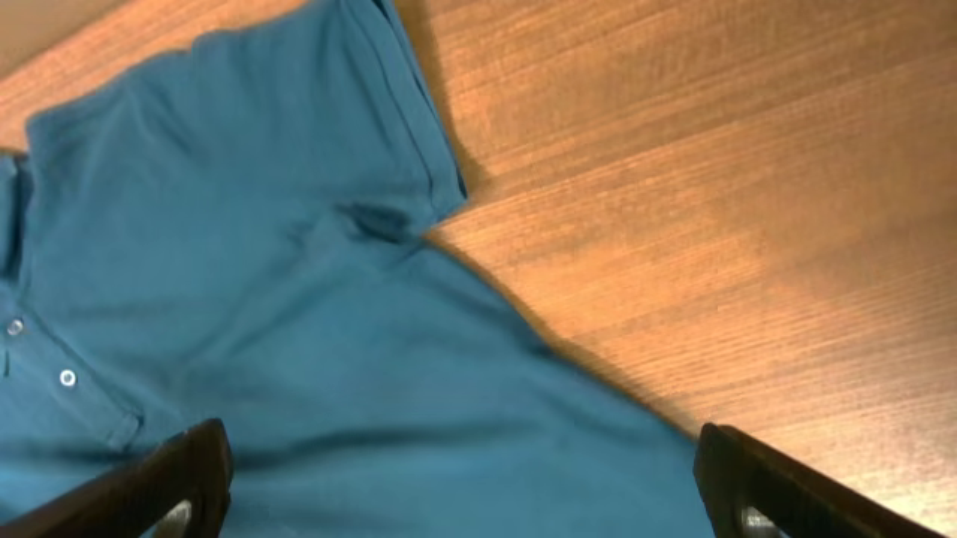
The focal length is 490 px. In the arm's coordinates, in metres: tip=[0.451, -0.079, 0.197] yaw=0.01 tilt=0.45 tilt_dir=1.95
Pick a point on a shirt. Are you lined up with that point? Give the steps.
Shirt: pixel (231, 290)
Spot straight below the gripper: (533, 323)
Gap right in the picture ≈ -0.212 m
Gap up in the picture ≈ 0.016 m
Picture right, in the arm's axes = (cos(yaw), sin(yaw)) = (cos(0.01), sin(0.01)) = (1.000, 0.010)
Picture up, in the arm's axes = (-sin(yaw), cos(yaw)) = (-0.010, 1.000)
Move = gap right · picture right + gap up · picture up = -0.212 · (1.000, 0.010) + 0.016 · (-0.010, 1.000) = (-0.212, 0.014) m
Target = tip + move = (0.451, -0.079) + (-0.212, 0.014) = (0.239, -0.065) m
Distance to move = √((-0.212)² + 0.014²) = 0.212 m
Lined up (within 0.02 m)? 0.212 ≥ 0.02, so no
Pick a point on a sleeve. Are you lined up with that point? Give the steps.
Sleeve: pixel (284, 111)
Spot straight below the gripper: (533, 323)
Gap right in the picture ≈ -0.169 m
Gap up in the picture ≈ 0.139 m
Picture right, in the arm's axes = (cos(yaw), sin(yaw)) = (cos(0.01), sin(0.01)) = (1.000, 0.010)
Picture up, in the arm's axes = (-sin(yaw), cos(yaw)) = (-0.010, 1.000)
Move = gap right · picture right + gap up · picture up = -0.169 · (1.000, 0.010) + 0.139 · (-0.010, 1.000) = (-0.170, 0.137) m
Target = tip + move = (0.451, -0.079) + (-0.170, 0.137) = (0.281, 0.058) m
Distance to move = √((-0.170)² + 0.137²) = 0.218 m
Lined up (within 0.02 m)? 0.218 ≥ 0.02, so no
